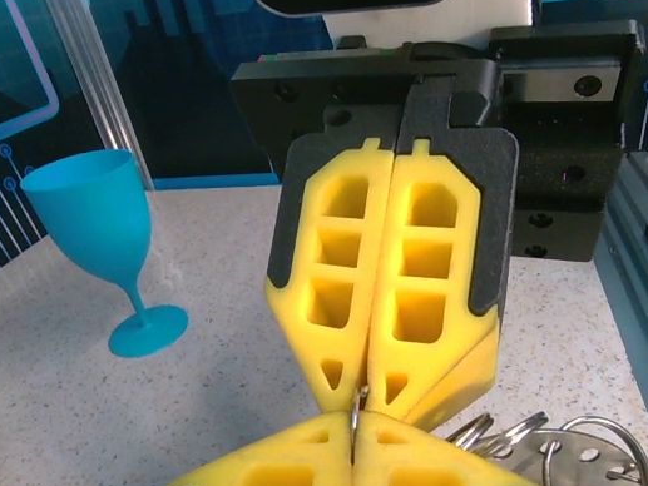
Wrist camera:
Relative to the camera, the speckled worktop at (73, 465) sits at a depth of 13.6 inches.
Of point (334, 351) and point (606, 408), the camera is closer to point (334, 351).
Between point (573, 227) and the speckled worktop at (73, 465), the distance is 14.3 inches.
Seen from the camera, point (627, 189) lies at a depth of 21.8 inches.
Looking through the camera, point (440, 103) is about 4.3 inches away.
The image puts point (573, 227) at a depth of 5.4 inches.
